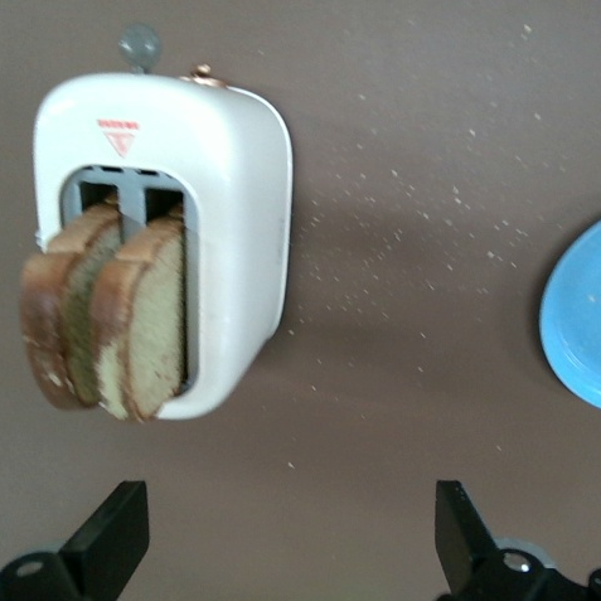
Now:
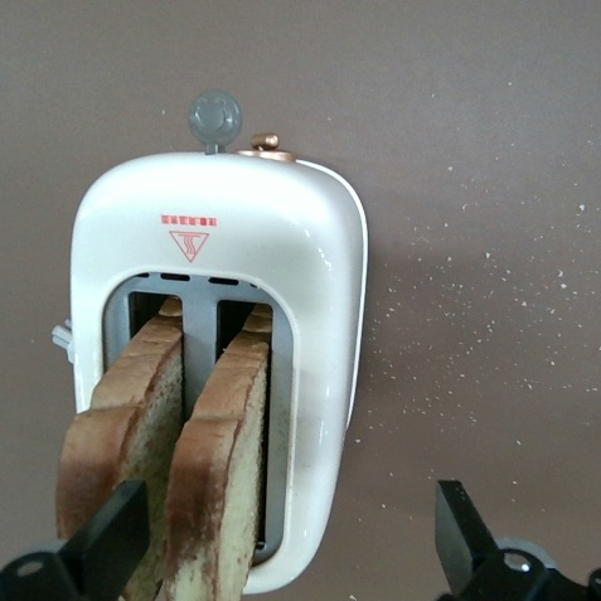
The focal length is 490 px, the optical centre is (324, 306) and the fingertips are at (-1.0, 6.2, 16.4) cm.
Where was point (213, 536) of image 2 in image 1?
[123, 331]
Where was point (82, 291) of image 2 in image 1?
[43, 181]
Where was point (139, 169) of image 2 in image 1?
[81, 85]
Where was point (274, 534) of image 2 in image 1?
[194, 372]
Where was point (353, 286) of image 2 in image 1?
[256, 184]
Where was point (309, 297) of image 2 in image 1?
[210, 184]
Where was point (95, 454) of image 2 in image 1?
[44, 277]
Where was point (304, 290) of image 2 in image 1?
[206, 179]
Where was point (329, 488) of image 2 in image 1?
[240, 340]
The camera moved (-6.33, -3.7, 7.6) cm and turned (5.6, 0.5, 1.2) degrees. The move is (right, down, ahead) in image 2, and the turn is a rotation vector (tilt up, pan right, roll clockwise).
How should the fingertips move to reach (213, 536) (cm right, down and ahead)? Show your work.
In image 1: (123, 331)
Lens distortion: small
Without the rotation = (123, 331) rotated by (-5.6, -0.5, -1.2) degrees = (117, 384)
Disparity in y = 384 - 536 = -152 px
Pixels from centre = 384 - 306 = 78 px
Depth = (focal length × move down - pixels from centre × move ahead) / disparity = (490 × (-3.7) - 78 × 7.6) / (-152) = (-1813 - 592.8) / (-152) = -2405.8 / (-152) = 15.8 cm
Right of the camera = (x - centre x) × depth / focal length = (213 - 324) × 15.8 / 490 = -3.6 cm
Down from the camera = (y - centre y) × depth / focal length = (536 - 306) × 15.8 / 490 = 7.4 cm
Offset = (right, down, depth) - fingertips = (-3.6, 7.4, 15.8) - (-1.0, 6.2, 16.4) = (-2.6, 1.2, -0.6) cm
Is that point where the fingertips would close? maybe
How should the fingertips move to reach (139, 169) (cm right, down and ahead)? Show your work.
In image 1: (81, 85)
Lens distortion: small
Without the rotation = (81, 85) rotated by (-5.6, -0.5, -1.2) degrees = (81, 144)
Disparity in x = 81 - 139 = -58 px
Pixels from centre = 81 - 324 = -243 px
Depth = (focal length × move right - pixels from centre × move ahead) / disparity = (490 × (-6.33) - (-243) × 7.6) / (-58) = (-3101.7 - (-1846.8)) / (-58) = -1254.9 / (-58) = 21.6 cm
Right of the camera = (x - centre x) × depth / focal length = (139 - 324) × 21.6 / 490 = -8.2 cm
Down from the camera = (y - centre y) × depth / focal length = (169 - 306) × 21.6 / 490 = -6.0 cm
Offset = (right, down, depth) - fingertips = (-8.2, -6.0, 21.6) - (-1.0, 6.2, 16.4) = (-7.2, -12.2, 5.2) cm
Is that point where the fingertips would close? no
